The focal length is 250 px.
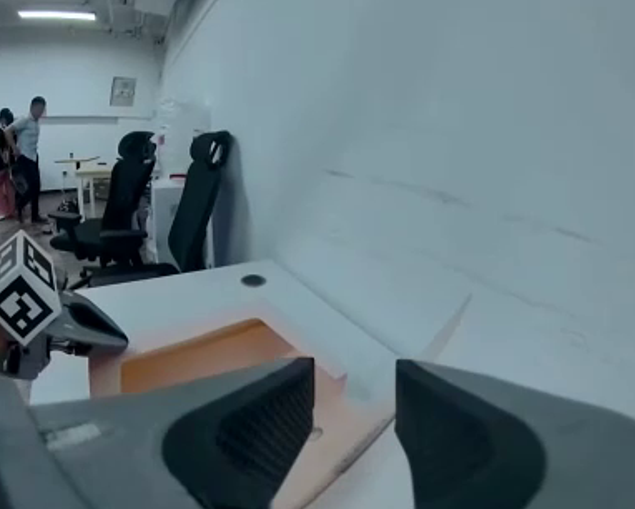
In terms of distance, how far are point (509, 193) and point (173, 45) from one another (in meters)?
4.53

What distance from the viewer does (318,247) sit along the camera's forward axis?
64.9cm

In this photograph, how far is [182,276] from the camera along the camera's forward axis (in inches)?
26.20

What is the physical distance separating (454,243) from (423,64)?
12.89 inches

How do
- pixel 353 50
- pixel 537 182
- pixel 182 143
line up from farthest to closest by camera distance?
pixel 182 143 > pixel 353 50 > pixel 537 182

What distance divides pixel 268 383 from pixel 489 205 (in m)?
0.37

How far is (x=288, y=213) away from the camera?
0.75m

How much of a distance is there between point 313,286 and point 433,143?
1.543ft

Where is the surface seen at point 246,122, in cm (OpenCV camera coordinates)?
(-30.1, -53.2, 93.8)

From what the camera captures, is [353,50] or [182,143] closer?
[353,50]

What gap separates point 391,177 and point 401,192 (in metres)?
0.04

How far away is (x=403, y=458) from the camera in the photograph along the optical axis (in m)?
0.28

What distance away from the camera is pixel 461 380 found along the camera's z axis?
0.08 meters

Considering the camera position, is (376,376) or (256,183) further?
(256,183)

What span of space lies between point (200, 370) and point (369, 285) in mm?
355

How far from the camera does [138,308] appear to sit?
511mm

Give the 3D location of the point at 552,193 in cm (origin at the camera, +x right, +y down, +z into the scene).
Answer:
(30.4, -7.5, 23.5)

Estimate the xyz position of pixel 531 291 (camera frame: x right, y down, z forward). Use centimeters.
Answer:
(29.3, 5.9, 27.3)

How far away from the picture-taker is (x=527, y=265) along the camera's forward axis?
274mm

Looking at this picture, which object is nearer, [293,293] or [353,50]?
[353,50]

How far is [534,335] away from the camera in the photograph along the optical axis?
27.2 centimetres

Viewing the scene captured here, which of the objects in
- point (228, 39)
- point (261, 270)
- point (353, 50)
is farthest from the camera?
point (228, 39)

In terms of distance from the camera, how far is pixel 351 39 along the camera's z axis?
46.2cm
